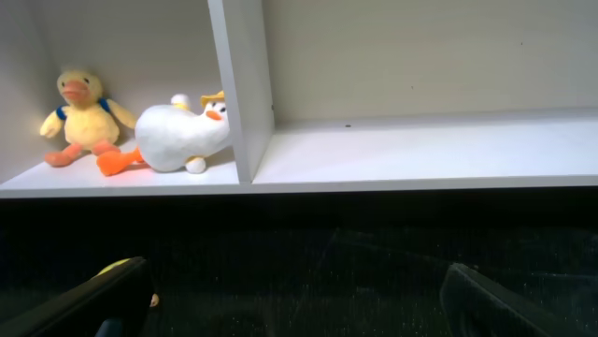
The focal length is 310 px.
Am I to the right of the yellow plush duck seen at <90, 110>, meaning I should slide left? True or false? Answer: True
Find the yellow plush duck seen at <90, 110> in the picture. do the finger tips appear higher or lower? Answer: The finger tips are lower in the picture.
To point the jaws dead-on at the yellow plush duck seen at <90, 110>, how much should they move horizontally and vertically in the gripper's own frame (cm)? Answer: Move 28.6 cm to the left and 4.9 cm down.
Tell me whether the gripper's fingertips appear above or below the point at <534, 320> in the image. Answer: In the image, the gripper's fingertips are above the point at <534, 320>.
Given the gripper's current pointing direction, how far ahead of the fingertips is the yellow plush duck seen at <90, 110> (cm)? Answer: Around 32.1 cm to go.
